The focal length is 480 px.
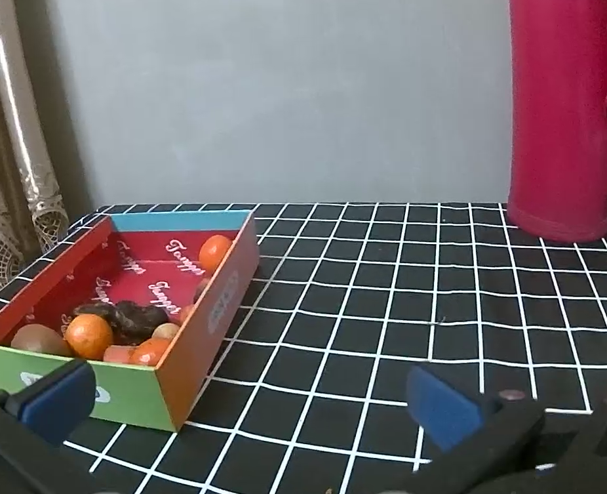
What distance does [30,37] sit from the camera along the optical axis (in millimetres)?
655

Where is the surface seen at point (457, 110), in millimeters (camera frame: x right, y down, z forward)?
(193, -167, 564)

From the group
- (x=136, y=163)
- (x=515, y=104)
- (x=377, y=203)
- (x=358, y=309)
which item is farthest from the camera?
(x=136, y=163)

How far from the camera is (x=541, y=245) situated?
0.469 metres

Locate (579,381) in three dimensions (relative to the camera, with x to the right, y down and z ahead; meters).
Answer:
(0.198, 0.094, 0.297)

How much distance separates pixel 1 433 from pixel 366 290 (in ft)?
1.263

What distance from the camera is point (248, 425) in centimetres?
30.1

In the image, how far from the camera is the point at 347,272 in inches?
18.32

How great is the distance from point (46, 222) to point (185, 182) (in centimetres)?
24.5

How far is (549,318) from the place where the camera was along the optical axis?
14.37 inches

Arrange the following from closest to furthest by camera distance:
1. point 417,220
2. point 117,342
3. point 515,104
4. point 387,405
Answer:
1. point 387,405
2. point 117,342
3. point 515,104
4. point 417,220

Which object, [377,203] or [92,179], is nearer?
[377,203]

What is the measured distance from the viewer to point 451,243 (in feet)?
1.635

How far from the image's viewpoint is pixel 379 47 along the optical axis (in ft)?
1.821

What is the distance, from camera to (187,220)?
488mm

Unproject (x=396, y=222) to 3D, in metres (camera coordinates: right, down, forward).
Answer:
(0.107, -0.028, 0.554)

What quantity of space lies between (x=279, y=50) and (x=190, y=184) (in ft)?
0.796

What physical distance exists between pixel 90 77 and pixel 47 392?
0.701 m

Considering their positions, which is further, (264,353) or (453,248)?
(453,248)

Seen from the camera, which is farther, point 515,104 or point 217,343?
point 515,104

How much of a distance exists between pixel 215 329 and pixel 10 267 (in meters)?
0.508

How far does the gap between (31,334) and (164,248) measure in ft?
0.664

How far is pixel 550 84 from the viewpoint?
419mm
